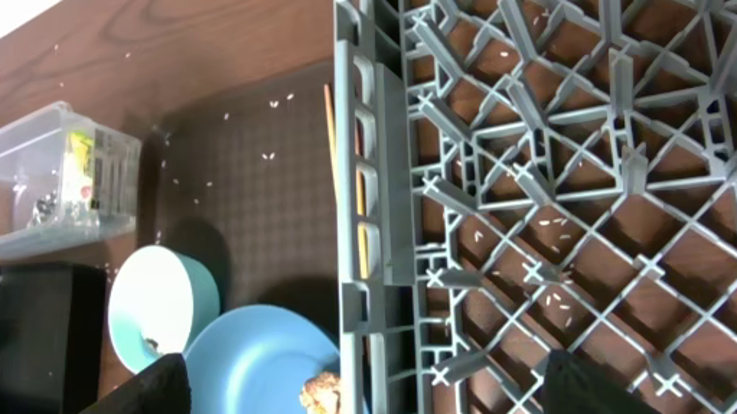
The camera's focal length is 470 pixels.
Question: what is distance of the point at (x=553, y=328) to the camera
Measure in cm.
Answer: 30.8

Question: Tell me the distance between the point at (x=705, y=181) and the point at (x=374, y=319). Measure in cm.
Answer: 21.1

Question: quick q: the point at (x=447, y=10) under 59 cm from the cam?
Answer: yes

